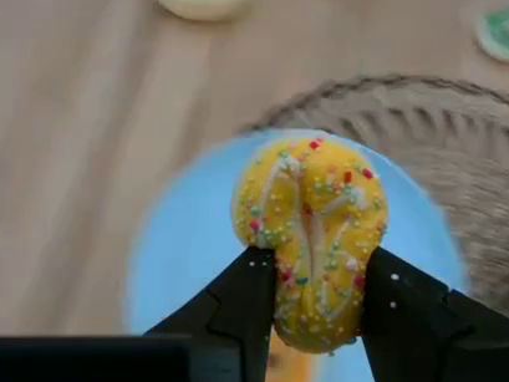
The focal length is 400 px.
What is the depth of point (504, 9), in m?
0.317
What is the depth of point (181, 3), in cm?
28.5
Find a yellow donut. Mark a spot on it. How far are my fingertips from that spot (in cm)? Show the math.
Where the fingertips would meet: at (313, 254), depth ≈ 10.9 cm
Yellow donut: at (309, 197), depth ≈ 8.7 cm
Forward = object depth - fingertip depth = 8.7 - 10.9 = -2.2 cm
Right of the fingertips ≈ -0.3 cm
Down from the fingertips ≈ -1.6 cm
Total distance = √(forward² + right² + down²) = √((-2.2)² + (-0.3)² + (-1.6)²) = 2.7 cm
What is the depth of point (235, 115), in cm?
27.8
